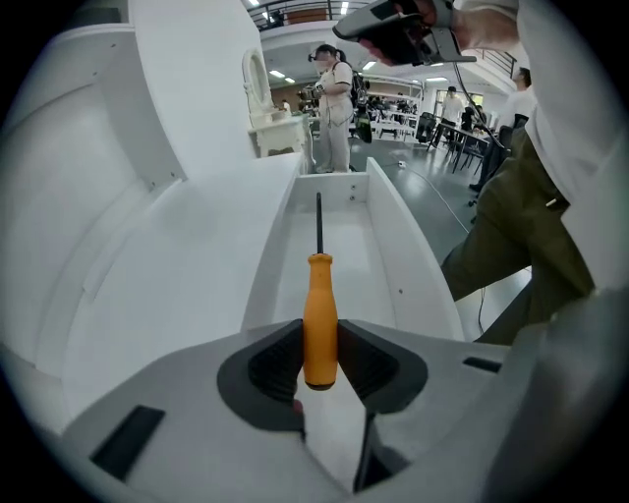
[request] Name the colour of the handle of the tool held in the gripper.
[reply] Orange
[request] Calculate the distance from the screwdriver at column 319, row 312 to the spot at pixel column 383, row 118. (Unit: cm) No need to be exact. Tell me briefly.
[reply] Around 560 cm, point to point.
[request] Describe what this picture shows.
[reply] A gripper holds a screwdriver above an open white drawer in a large room where several people are standing or working.
[request] how far is it the spot at pixel column 241, row 243 to the open drawer at column 403, row 246
(Unit: cm) No need to be exact. Tell me briefly.
[reply] It's about 20 cm.
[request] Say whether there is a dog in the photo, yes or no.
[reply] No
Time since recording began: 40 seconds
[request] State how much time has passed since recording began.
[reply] 40 seconds
